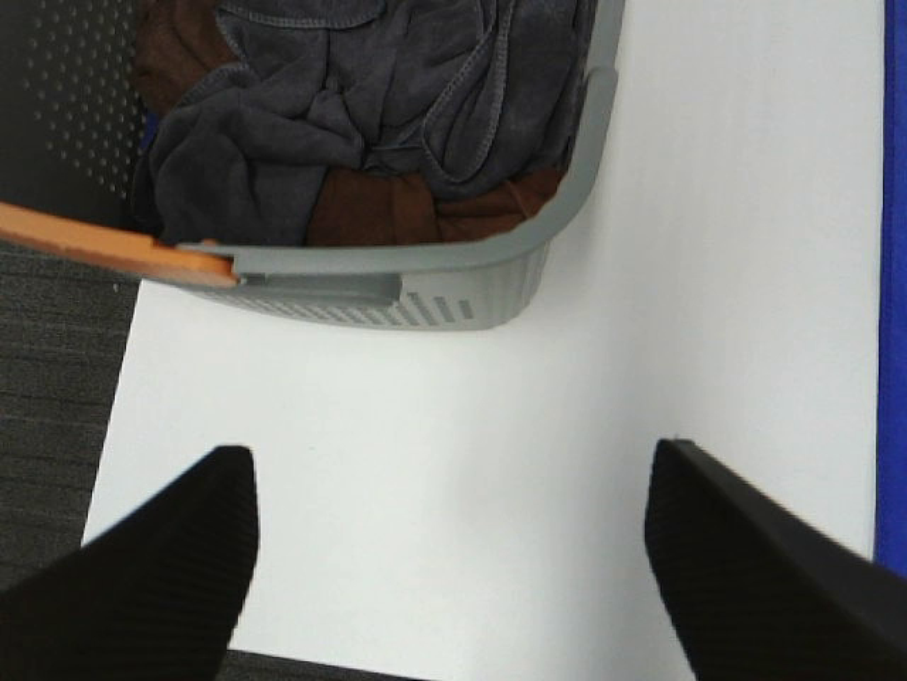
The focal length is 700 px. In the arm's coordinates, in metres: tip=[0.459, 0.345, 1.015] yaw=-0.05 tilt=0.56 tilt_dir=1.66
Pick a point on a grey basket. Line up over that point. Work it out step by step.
Grey basket: at (468, 290)
Where the gripper would land: (483, 458)
Error right in the image ≈ -0.003 m
Error up in the image ≈ 0.070 m
Image right, in the arm's axes = (cos(yaw), sin(yaw)) = (cos(-0.05), sin(-0.05)) = (0.999, -0.050)
Image up, in the arm's axes = (-sin(yaw), cos(yaw)) = (0.050, 0.999)
Move = error right × image right + error up × image up = -0.003 × (0.999, -0.050) + 0.070 × (0.050, 0.999) = (0.001, 0.070) m
Goal = tip + move = (0.459, 0.345) + (0.001, 0.070) = (0.460, 0.415) m
Length of the move = √(0.001² + 0.070²) = 0.070 m
Lined up to begin with (within 0.02 m)? 0.070 ≥ 0.02, so no
